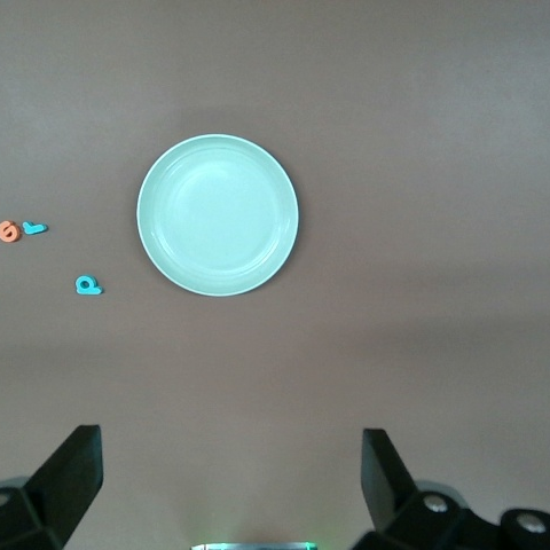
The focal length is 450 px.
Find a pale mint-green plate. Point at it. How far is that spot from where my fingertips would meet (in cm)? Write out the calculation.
Where the fingertips would meet: pixel (236, 438), depth ≈ 16.4 cm
Pale mint-green plate: pixel (218, 205), depth ≈ 56.3 cm
Forward = object depth − fingertip depth = 56.3 − 16.4 = 39.9 cm
Right of the fingertips ≈ -4.9 cm
Down from the fingertips ≈ -15.0 cm
Distance = √(forward² + right² + down²) = √(39.9² + (-4.9)² + (-15.0)²) = 42.9 cm
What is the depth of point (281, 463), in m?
0.65
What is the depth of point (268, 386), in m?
0.62
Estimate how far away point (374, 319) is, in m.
0.60
